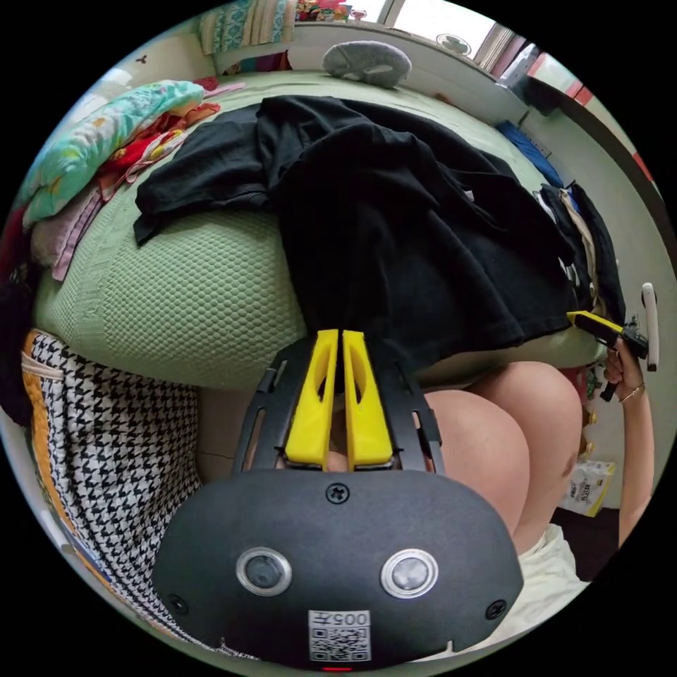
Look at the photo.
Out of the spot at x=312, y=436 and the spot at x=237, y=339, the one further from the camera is the spot at x=237, y=339.
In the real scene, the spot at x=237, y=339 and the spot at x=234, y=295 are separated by 3.9 centimeters, point to point.
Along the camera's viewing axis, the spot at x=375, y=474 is 5.1 centimeters out.
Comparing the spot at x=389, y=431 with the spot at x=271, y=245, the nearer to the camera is the spot at x=389, y=431.
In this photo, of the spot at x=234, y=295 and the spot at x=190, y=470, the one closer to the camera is the spot at x=234, y=295.
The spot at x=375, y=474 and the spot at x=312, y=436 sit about 2.7 centimeters from each other.
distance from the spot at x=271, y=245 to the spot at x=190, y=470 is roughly 65.6 centimeters
